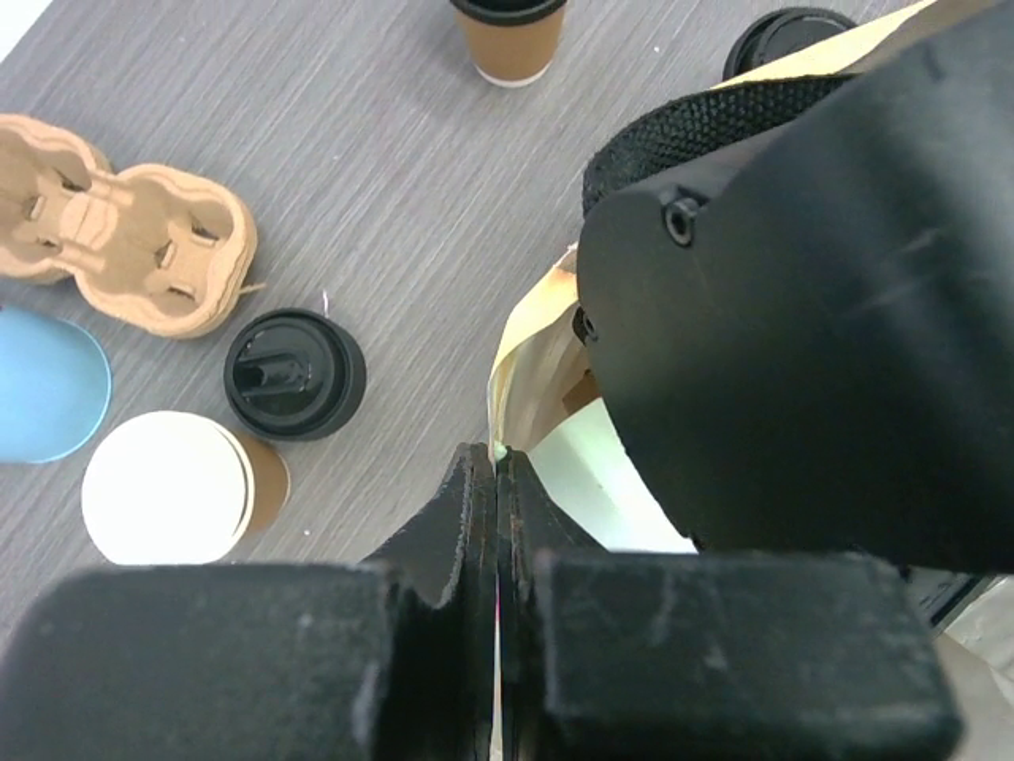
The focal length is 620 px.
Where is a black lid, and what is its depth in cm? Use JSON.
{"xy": [293, 365], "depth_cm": 40.3}
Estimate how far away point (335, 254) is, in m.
0.451
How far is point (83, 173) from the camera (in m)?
0.425
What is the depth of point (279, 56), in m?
0.470
